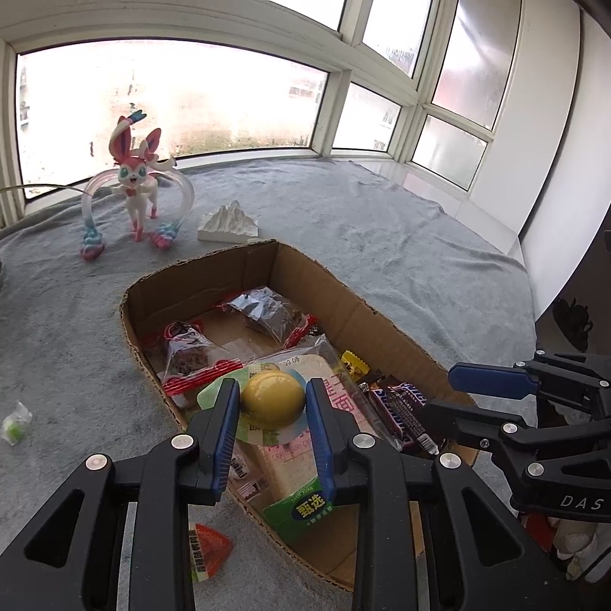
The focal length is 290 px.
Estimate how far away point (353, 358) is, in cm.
25.1
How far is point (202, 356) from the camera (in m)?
0.192
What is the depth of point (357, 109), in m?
0.892
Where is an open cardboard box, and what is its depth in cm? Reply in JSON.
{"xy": [302, 263], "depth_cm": 27.4}
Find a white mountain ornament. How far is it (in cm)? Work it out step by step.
Pixel: (229, 226)
Opposite edges: (200, 221), (256, 221)
Apparent size = 256 − 200 = 56 px
True size ≈ 7.8 cm
Depth = focal length × true size / apparent size = 290 × 7.8 / 56 = 40.4 cm
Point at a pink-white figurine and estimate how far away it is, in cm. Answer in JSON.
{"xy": [137, 184], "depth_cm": 29.8}
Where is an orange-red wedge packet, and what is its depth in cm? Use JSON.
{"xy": [208, 550], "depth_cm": 12.6}
